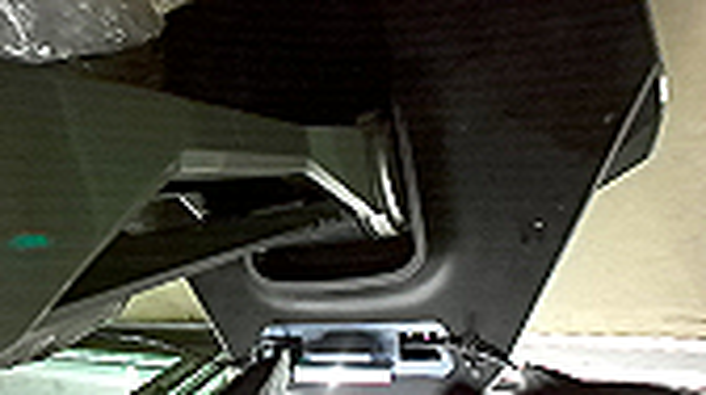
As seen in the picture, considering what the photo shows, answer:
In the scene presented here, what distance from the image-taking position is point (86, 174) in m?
0.114

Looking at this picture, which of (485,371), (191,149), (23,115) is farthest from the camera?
(485,371)

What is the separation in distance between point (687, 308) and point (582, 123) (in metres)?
0.454

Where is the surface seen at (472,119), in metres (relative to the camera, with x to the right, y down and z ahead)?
(0.124, -0.080, 0.392)

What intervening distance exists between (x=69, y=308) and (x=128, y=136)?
5.8cm

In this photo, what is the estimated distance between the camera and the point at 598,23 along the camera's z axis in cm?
34.1

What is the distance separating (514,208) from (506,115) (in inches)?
3.73

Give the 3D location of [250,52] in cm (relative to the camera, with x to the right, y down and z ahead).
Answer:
(-12.4, -17.7, 46.4)

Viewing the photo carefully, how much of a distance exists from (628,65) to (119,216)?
1.345 feet

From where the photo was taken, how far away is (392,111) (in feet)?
1.205

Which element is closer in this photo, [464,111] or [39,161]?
[39,161]

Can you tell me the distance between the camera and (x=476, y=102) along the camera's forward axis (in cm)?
38.4

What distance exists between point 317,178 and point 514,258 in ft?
0.758

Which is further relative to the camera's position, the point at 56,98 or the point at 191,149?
the point at 191,149

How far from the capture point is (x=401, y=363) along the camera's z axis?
0.390 metres

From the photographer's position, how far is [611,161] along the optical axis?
0.379m

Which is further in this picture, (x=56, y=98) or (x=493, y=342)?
(x=493, y=342)

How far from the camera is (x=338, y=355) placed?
1.336ft

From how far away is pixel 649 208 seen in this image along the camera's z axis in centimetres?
59.0

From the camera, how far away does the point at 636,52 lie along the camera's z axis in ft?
1.126

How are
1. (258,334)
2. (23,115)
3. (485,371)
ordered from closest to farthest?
(23,115), (485,371), (258,334)

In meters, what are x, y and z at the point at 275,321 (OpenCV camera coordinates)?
(-0.096, 0.155, 0.475)

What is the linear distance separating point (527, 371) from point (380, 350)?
325 millimetres
